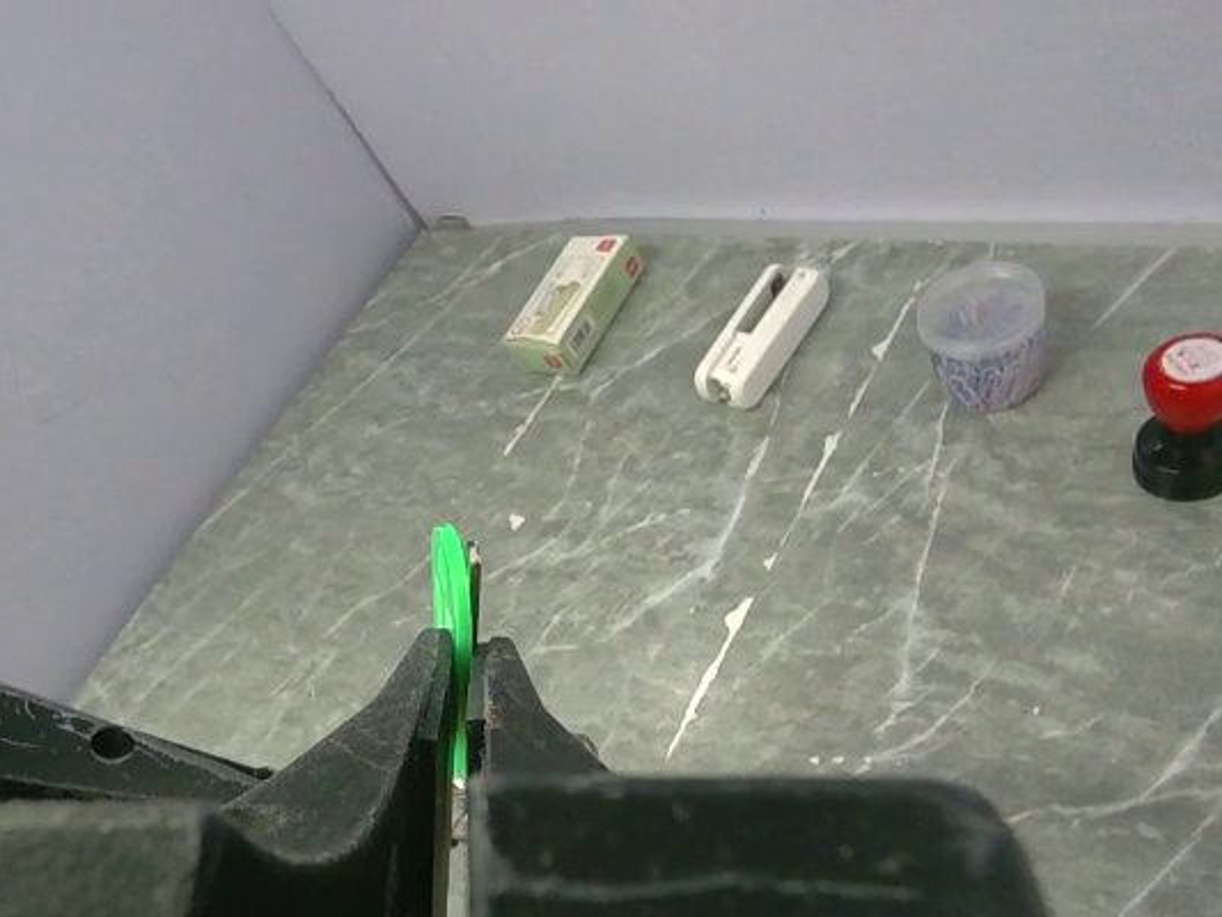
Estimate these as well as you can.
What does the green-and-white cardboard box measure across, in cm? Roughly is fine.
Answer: For the green-and-white cardboard box, the width is 6 centimeters.
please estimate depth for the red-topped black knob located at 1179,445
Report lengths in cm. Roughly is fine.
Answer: The z-distance from the camera to the red-topped black knob located at 1179,445 is 40 centimeters.
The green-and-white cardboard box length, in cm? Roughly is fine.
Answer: The estimate for the length of the green-and-white cardboard box is 11 centimeters.
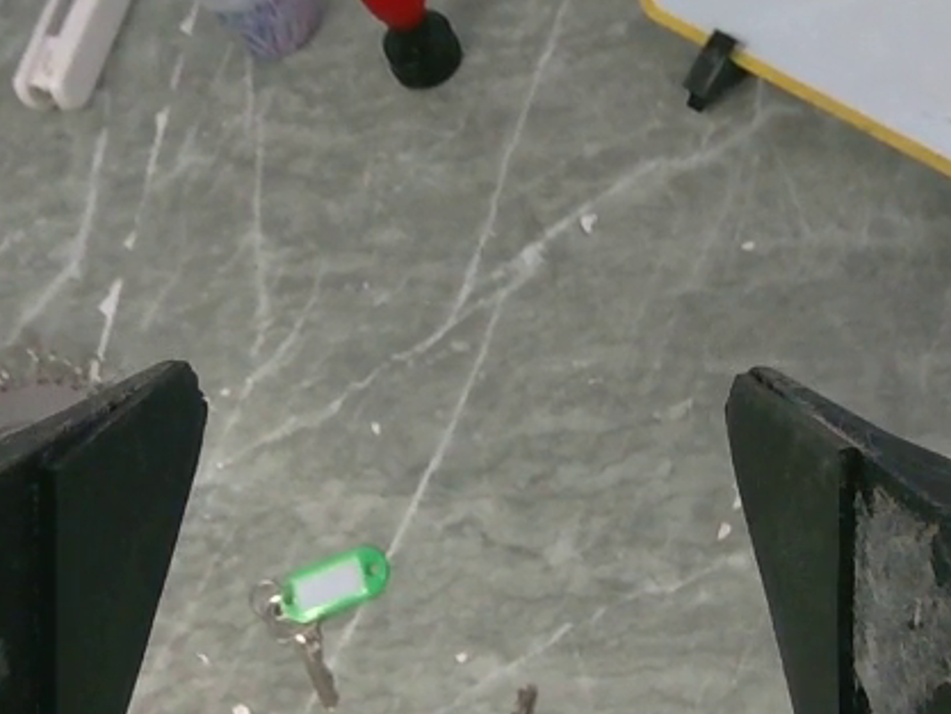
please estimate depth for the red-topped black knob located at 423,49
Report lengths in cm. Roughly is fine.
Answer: The z-distance from the camera to the red-topped black knob located at 423,49 is 48 centimeters.
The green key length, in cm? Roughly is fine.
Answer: The estimate for the length of the green key is 5 centimeters.
